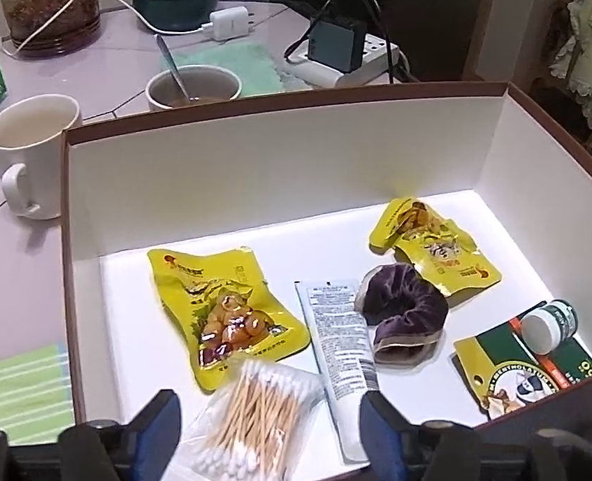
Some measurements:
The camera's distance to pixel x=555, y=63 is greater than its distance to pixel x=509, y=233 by 56in.
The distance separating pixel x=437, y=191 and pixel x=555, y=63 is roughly 72in.
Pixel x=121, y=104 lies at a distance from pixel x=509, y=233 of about 17in.
